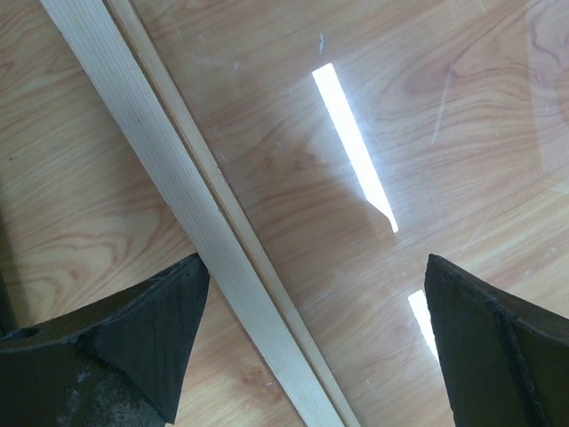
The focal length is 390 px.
pixel [543, 268] observed depth = 8 inches
camera-to-pixel [94, 259] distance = 7 inches
depth at pixel [367, 261] = 7 inches
camera depth of pixel [336, 260] = 7 inches
distance camera to pixel [407, 224] = 7 inches
pixel [304, 93] camera depth = 6 inches
camera-to-pixel [527, 159] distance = 7 inches
